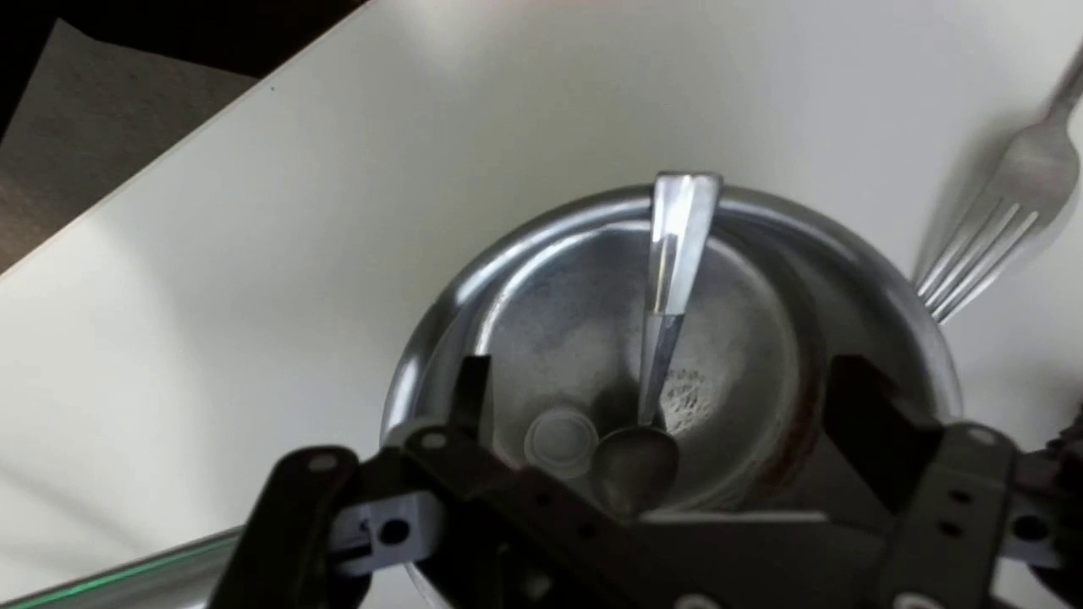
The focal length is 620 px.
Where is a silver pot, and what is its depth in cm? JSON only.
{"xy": [802, 299], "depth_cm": 21.4}
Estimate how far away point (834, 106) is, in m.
0.221
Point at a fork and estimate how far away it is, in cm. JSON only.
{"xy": [1020, 200], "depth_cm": 21.6}
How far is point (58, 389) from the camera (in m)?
0.258
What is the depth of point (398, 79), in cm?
22.5
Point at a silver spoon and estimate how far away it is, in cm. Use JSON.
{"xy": [637, 455], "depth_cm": 22.6}
